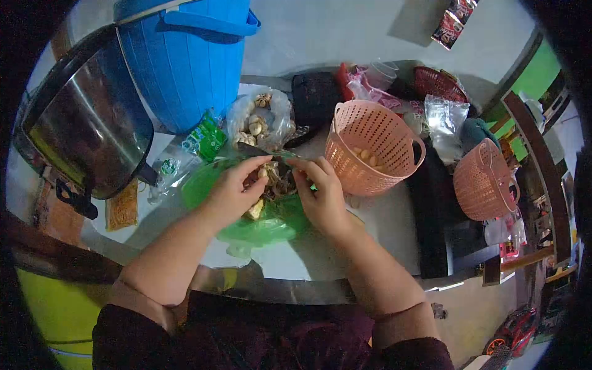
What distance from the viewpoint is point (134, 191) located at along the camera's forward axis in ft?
0.956

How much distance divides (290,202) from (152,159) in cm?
33.5

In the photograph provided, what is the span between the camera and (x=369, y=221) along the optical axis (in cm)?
38.1

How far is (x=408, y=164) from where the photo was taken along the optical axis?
0.337m

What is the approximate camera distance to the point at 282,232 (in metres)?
0.310

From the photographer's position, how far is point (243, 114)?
389mm

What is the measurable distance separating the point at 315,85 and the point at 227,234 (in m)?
0.423

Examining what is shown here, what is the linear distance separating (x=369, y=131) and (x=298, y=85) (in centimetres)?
22.5

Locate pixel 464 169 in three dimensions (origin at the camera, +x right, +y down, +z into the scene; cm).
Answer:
(36.8, -4.0, 29.5)

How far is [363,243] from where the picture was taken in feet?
0.899

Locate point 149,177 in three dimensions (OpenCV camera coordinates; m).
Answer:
(-0.304, -0.020, 0.309)

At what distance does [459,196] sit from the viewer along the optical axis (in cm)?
31.1

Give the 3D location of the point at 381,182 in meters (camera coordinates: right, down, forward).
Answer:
(0.142, -0.005, 0.296)

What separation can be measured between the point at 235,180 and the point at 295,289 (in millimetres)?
209

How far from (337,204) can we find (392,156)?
0.226m

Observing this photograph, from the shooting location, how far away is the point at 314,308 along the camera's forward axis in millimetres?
275

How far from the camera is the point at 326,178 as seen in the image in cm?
27.5
